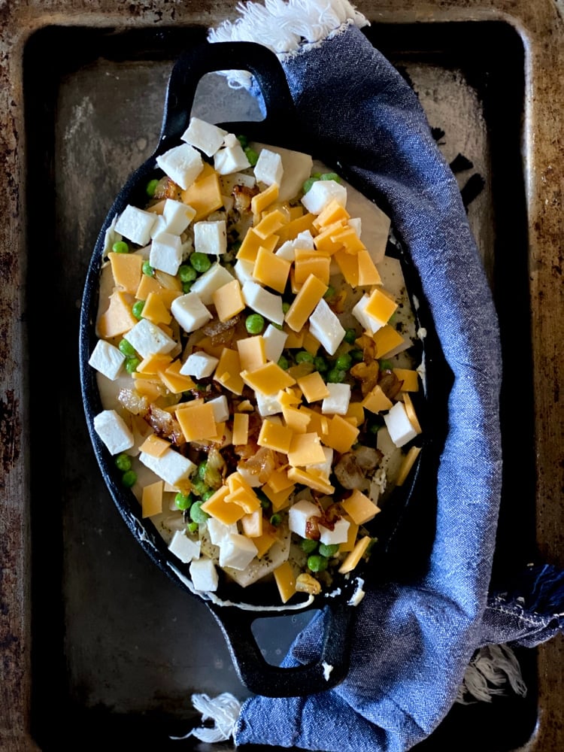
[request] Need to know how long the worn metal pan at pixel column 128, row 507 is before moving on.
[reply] approx. 306 mm
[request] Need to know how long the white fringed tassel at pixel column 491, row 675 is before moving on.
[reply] approx. 37 mm
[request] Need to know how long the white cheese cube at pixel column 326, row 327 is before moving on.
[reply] approx. 25 mm
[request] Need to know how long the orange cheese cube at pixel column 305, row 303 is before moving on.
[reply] approx. 34 mm
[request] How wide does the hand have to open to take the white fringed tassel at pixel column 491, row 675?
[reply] approx. 26 mm
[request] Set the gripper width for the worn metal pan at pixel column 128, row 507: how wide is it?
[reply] approx. 167 mm
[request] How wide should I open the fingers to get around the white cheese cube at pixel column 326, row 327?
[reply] approx. 14 mm
